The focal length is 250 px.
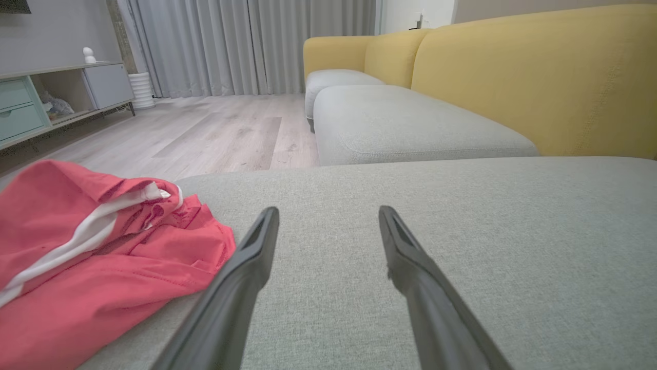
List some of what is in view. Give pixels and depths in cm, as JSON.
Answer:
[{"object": "garment", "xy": [93, 257], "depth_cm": 18.6}]

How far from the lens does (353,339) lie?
0.18 metres

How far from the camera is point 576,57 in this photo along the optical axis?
59.8cm

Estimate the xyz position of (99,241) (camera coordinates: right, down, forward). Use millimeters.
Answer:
(-179, 36, 189)

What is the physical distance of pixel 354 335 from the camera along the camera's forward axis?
0.18 meters

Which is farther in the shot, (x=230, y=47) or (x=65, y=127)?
(x=230, y=47)

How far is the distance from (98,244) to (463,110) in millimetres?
1087

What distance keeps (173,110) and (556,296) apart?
3231 mm

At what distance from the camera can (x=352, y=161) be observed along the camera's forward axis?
634mm

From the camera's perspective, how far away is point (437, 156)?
62.6cm

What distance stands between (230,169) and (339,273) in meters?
1.24

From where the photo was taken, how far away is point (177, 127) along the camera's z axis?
2.08 m

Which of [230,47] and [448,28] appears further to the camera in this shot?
[230,47]

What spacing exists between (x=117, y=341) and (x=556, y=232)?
1.376 feet

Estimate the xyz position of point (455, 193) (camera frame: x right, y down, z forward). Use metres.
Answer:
(0.170, -0.002, 0.335)

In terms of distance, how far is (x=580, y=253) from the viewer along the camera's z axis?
23.7 centimetres

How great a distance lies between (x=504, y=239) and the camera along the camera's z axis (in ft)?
0.84

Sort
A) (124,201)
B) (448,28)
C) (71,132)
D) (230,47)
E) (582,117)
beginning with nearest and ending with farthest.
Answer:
1. (124,201)
2. (582,117)
3. (448,28)
4. (71,132)
5. (230,47)
